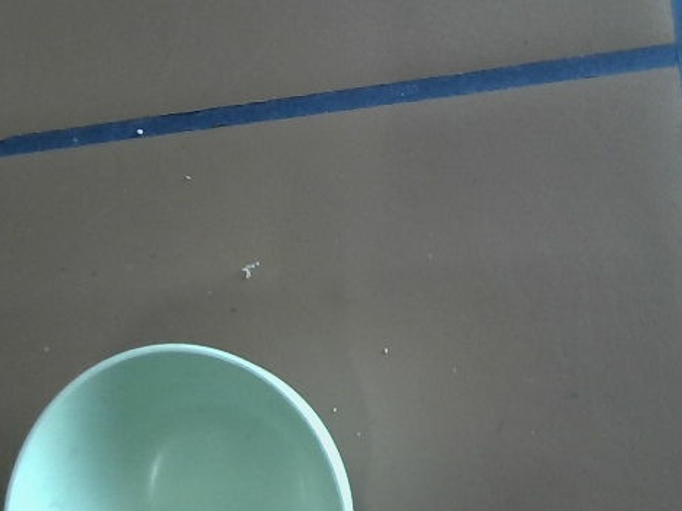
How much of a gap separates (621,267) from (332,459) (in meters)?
0.14

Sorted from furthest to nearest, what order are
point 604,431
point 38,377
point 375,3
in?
point 38,377
point 375,3
point 604,431

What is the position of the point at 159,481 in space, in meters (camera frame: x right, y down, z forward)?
(-0.080, 0.100, 0.307)

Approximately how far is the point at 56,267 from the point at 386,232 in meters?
0.16

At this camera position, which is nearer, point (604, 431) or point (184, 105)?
point (604, 431)

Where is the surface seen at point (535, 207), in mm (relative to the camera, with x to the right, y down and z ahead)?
(83, -21, 283)

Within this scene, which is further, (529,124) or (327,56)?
(327,56)

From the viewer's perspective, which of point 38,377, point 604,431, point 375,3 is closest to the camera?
point 604,431

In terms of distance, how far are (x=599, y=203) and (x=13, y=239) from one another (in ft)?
0.92

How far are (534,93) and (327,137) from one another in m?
0.09

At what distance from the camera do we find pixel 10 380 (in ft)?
1.10

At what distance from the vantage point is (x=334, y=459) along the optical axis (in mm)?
249

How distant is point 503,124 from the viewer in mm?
289

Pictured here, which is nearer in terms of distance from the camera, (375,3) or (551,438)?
(551,438)

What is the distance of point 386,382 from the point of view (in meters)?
0.29

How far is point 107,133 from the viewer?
33.8cm

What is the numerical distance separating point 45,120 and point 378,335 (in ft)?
0.66

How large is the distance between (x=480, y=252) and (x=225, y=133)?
133 millimetres

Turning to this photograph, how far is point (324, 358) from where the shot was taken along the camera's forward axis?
0.982ft

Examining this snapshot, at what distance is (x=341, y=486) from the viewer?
24.0 centimetres

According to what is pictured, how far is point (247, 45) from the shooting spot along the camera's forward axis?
323mm

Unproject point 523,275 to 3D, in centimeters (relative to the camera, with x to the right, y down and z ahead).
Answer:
(7.7, 0.9, 28.1)

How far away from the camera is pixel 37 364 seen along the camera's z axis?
33.4 cm
